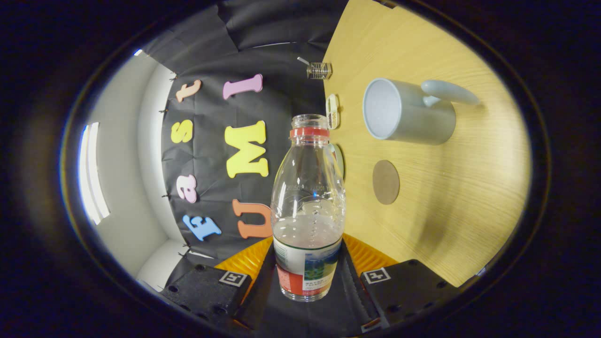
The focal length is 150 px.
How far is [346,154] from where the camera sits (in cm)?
53.0

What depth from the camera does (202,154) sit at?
90.2 centimetres

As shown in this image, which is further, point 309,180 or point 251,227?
point 251,227

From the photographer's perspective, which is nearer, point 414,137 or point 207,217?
point 414,137

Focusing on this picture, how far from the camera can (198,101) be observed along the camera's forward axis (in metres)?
0.835

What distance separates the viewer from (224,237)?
98.8 centimetres

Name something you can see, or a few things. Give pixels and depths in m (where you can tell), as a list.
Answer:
- grey mug (408, 117): 0.117 m
- wooden table (469, 197)

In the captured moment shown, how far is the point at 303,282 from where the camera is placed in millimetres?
98

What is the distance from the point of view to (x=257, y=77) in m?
0.772

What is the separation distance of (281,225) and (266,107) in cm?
89.6

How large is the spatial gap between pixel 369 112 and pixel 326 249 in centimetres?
18.9

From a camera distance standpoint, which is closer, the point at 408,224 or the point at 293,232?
the point at 293,232

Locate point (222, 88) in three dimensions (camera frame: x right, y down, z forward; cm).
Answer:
(-58.2, -70.1, 80.5)

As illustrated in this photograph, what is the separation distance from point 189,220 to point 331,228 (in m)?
1.435

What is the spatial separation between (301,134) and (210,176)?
1.045 m

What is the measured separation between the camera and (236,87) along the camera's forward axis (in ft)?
2.598

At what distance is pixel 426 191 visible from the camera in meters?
0.180

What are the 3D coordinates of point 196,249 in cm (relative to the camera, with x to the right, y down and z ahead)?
(-102.3, 81.4, 101.2)
